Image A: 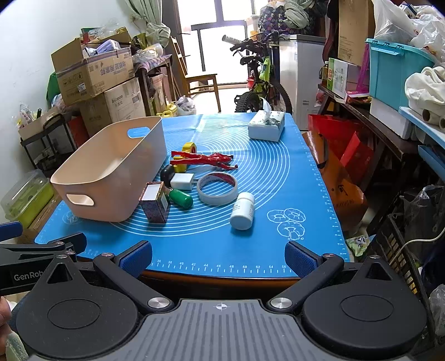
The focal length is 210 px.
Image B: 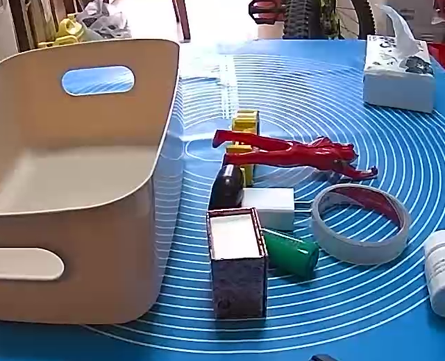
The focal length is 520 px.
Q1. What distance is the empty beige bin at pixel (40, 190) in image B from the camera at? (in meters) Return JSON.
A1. {"result_m": 0.497}

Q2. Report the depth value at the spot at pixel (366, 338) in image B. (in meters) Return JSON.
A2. {"result_m": 0.342}

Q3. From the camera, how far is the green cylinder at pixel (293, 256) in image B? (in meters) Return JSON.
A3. {"result_m": 0.391}

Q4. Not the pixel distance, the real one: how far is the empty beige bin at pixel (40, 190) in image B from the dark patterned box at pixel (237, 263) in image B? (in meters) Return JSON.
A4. {"result_m": 0.257}

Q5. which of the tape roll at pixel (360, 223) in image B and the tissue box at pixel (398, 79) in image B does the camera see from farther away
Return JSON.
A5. {"result": "tissue box"}

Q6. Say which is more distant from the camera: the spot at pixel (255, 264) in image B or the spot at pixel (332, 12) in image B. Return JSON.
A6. {"result": "spot at pixel (332, 12) in image B"}

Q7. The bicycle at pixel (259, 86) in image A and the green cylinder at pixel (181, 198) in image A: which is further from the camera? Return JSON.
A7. {"result": "bicycle"}

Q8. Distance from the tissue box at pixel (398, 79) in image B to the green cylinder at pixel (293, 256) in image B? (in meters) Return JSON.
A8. {"result_m": 0.325}

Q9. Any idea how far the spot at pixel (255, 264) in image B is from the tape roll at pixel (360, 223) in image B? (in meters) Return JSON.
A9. {"result_m": 0.151}

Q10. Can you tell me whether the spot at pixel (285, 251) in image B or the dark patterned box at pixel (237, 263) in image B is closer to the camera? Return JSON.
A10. {"result": "dark patterned box at pixel (237, 263) in image B"}

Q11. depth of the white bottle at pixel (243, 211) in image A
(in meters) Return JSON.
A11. {"result_m": 0.334}

